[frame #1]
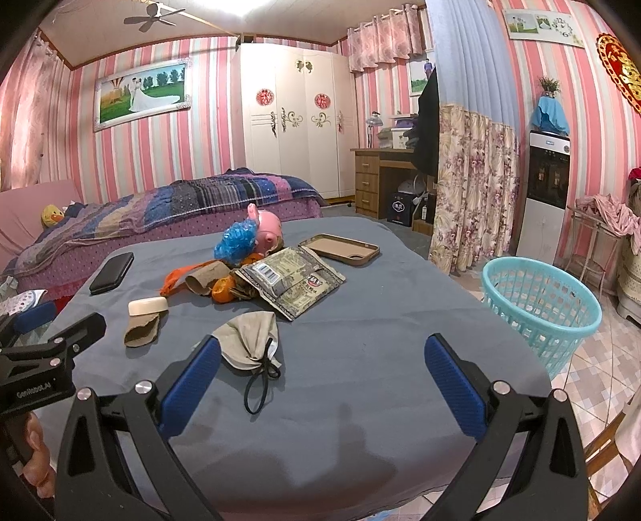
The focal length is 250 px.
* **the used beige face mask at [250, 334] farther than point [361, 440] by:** 8.5 cm.
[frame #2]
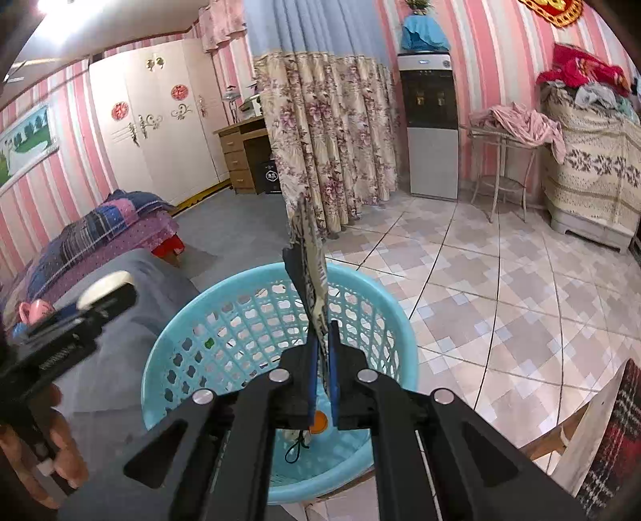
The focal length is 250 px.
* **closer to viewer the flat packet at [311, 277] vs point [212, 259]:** The flat packet at [311, 277].
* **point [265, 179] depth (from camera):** 216.4 cm.
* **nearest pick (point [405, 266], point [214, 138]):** Point [405, 266].
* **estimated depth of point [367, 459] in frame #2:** 10.3 cm.
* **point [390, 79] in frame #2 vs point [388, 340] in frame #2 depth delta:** 110.7 cm.
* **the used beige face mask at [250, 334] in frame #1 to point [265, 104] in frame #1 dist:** 281.3 cm.
